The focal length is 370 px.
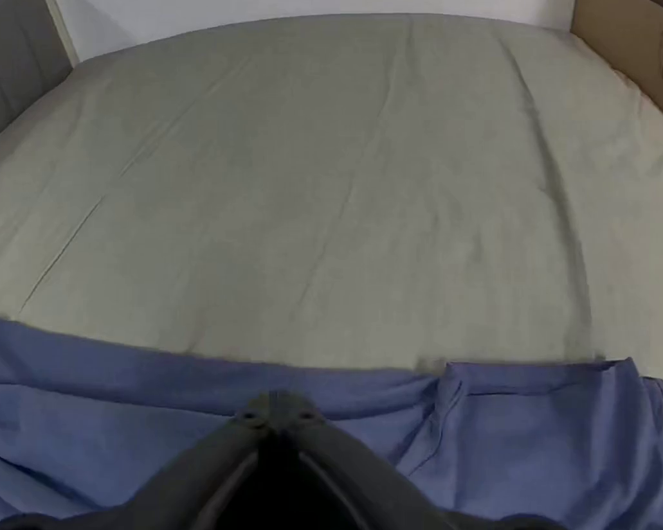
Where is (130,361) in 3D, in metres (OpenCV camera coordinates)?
(-0.144, 0.073, 0.232)

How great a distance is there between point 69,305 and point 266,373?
19.6cm

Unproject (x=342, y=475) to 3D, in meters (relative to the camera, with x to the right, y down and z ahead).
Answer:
(0.004, 0.045, 0.070)

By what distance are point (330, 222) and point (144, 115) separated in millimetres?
382

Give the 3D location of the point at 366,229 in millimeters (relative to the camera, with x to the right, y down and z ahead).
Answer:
(30, -30, 310)

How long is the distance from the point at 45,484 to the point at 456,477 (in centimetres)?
26.2

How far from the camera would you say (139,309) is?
0.265 meters

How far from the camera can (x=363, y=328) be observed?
25.2 centimetres

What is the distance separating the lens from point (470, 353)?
236 millimetres

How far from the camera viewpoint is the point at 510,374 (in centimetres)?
22.3

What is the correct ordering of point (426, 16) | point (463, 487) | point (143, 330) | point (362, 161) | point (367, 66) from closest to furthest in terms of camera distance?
point (463, 487), point (143, 330), point (362, 161), point (367, 66), point (426, 16)

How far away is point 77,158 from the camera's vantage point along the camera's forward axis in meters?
0.425

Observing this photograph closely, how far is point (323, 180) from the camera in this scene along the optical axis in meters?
0.353

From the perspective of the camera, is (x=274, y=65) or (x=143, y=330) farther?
(x=274, y=65)

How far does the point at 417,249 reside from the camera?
29.4 cm

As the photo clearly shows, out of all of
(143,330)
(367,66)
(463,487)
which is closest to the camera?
(463,487)

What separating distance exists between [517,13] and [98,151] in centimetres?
105.3

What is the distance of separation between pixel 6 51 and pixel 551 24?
1.462 meters

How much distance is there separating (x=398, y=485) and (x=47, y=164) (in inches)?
23.76

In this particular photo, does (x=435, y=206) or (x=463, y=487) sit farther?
(x=435, y=206)

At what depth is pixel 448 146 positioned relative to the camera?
383 mm

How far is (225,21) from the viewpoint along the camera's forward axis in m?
0.813
